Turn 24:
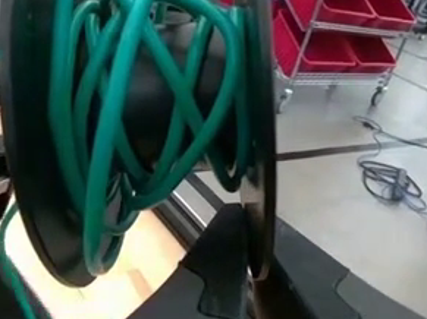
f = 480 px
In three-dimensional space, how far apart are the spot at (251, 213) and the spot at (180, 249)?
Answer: 0.35 meters
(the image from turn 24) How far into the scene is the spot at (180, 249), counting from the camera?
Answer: 0.44 meters
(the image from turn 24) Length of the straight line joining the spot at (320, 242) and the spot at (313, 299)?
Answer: 1.92 meters
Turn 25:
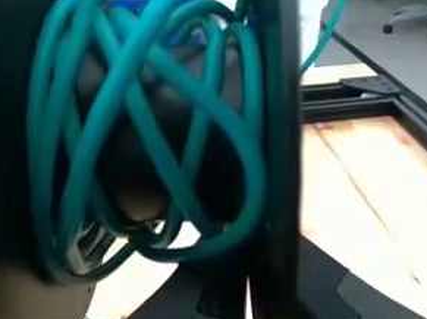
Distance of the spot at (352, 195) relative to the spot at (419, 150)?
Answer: 0.12 meters
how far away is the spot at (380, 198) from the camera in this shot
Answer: 0.45 meters
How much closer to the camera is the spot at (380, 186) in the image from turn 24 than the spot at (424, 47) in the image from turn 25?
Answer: 0.56 meters
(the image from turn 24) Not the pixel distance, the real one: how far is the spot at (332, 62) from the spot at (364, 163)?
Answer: 0.81 meters
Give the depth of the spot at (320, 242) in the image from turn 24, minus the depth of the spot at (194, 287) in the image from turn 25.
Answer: 1.85 meters
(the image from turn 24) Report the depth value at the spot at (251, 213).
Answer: 0.09 meters
